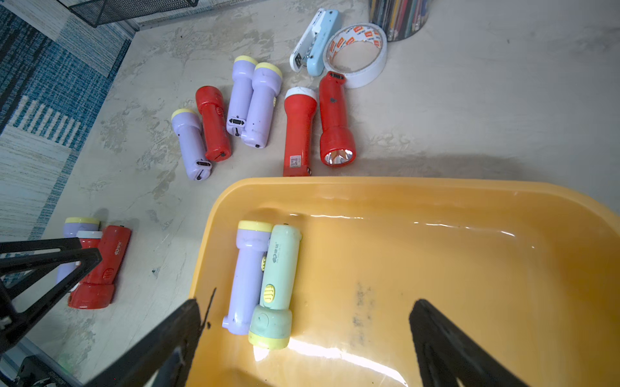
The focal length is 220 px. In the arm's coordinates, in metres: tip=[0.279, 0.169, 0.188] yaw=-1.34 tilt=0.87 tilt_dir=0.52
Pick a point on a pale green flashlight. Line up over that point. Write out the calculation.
Pale green flashlight: pixel (272, 317)
Spot straight below the gripper: (356, 294)
Offset right in the picture ≈ -0.086 m
Offset up in the picture ≈ -0.022 m
Picture right, in the arm's axes = (cos(yaw), sin(yaw)) = (cos(-1.34), sin(-1.34)) = (0.229, -0.973)
Picture up, in the arm's axes = (-sin(yaw), cos(yaw)) = (0.973, 0.229)
Move = offset right · picture right + offset up · picture up = -0.086 · (0.229, -0.973) + (-0.022) · (0.973, 0.229) = (-0.041, 0.079) m
Goal = tip + move = (0.279, 0.169) + (-0.041, 0.079) = (0.238, 0.248) m
Length of the move = √((-0.041)² + 0.079²) = 0.089 m
Lined up before moving (within 0.02 m)? 0.089 ≥ 0.02, so no
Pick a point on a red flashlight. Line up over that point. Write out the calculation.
Red flashlight: pixel (336, 137)
Spot straight below the gripper: (356, 294)
Offset right in the picture ≈ -0.006 m
Offset up in the picture ≈ 0.168 m
Picture right, in the arm's axes = (cos(yaw), sin(yaw)) = (cos(-1.34), sin(-1.34)) = (0.229, -0.973)
Picture up, in the arm's axes = (-sin(yaw), cos(yaw)) = (0.973, 0.229)
Move = offset right · picture right + offset up · picture up = -0.006 · (0.229, -0.973) + 0.168 · (0.973, 0.229) = (0.162, 0.044) m
Goal = tip + move = (0.279, 0.169) + (0.162, 0.044) = (0.441, 0.213) m
Length of the move = √(0.162² + 0.044²) = 0.168 m
Lined up before moving (within 0.02 m)? 0.168 ≥ 0.02, so no
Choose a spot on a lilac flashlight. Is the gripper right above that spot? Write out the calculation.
Lilac flashlight: pixel (253, 233)
Spot straight below the gripper: (356, 294)
Offset right in the picture ≈ -0.112 m
Offset up in the picture ≈ 0.063 m
Picture right, in the arm's axes = (cos(yaw), sin(yaw)) = (cos(-1.34), sin(-1.34)) = (0.229, -0.973)
Picture up, in the arm's axes = (-sin(yaw), cos(yaw)) = (0.973, 0.229)
Move = offset right · picture right + offset up · picture up = -0.112 · (0.229, -0.973) + 0.063 · (0.973, 0.229) = (0.036, 0.123) m
Goal = tip + move = (0.279, 0.169) + (0.036, 0.123) = (0.315, 0.292) m
Length of the move = √(0.036² + 0.123²) = 0.128 m
Lined up (within 0.02 m)? 0.128 ≥ 0.02, so no
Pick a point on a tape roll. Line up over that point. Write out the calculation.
Tape roll: pixel (365, 31)
Spot straight below the gripper: (356, 294)
Offset right in the picture ≈ 0.042 m
Offset up in the picture ≈ 0.342 m
Picture right, in the arm's axes = (cos(yaw), sin(yaw)) = (cos(-1.34), sin(-1.34)) = (0.229, -0.973)
Picture up, in the arm's axes = (-sin(yaw), cos(yaw)) = (0.973, 0.229)
Move = offset right · picture right + offset up · picture up = 0.042 · (0.229, -0.973) + 0.342 · (0.973, 0.229) = (0.342, 0.037) m
Goal = tip + move = (0.279, 0.169) + (0.342, 0.037) = (0.621, 0.206) m
Length of the move = √(0.342² + 0.037²) = 0.344 m
Lined up before moving (within 0.02 m)? 0.344 ≥ 0.02, so no
